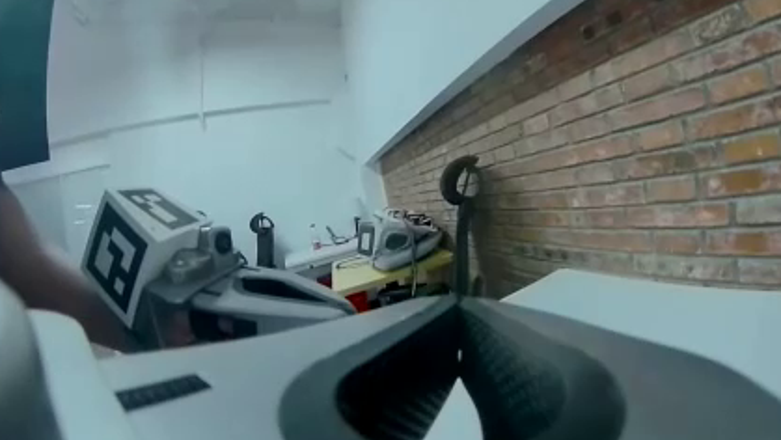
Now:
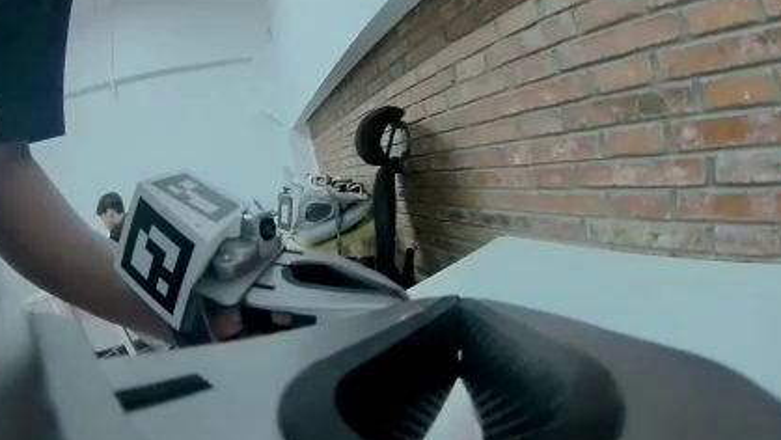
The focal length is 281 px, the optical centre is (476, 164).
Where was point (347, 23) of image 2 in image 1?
[428, 82]
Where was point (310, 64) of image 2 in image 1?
[389, 111]
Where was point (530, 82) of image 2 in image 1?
[586, 140]
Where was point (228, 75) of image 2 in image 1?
[308, 114]
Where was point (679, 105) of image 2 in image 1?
[706, 161]
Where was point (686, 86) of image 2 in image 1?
[711, 146]
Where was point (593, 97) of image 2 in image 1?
[638, 154]
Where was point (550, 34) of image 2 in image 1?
[602, 101]
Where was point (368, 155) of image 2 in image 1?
[447, 195]
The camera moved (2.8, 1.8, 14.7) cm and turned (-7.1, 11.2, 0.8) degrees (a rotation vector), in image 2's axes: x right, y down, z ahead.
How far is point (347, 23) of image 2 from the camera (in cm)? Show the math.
Match in image 1: (428, 82)
Lens distortion: too large to triangulate
Depth by eye ≈ 83.8 cm
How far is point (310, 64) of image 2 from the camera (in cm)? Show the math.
Match in image 1: (389, 111)
Lens distortion: too large to triangulate
Depth by eye ≈ 123.9 cm
